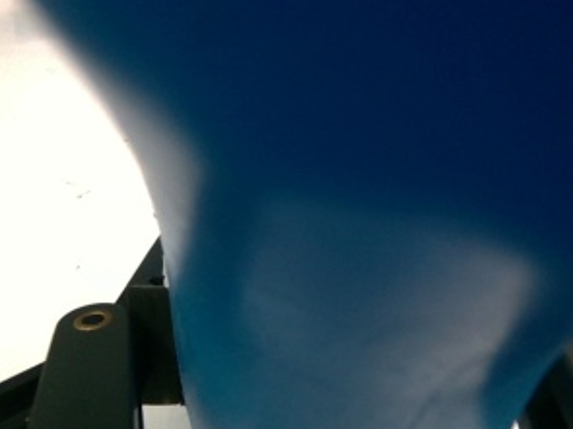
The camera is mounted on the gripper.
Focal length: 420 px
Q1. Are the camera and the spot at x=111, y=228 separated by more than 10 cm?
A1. Yes

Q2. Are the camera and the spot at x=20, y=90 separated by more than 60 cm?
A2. No

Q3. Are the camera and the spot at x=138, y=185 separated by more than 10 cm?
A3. Yes

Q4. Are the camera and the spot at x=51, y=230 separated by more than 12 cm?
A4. Yes

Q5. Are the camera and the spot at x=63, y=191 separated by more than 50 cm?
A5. No

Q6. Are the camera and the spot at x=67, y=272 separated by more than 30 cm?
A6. No

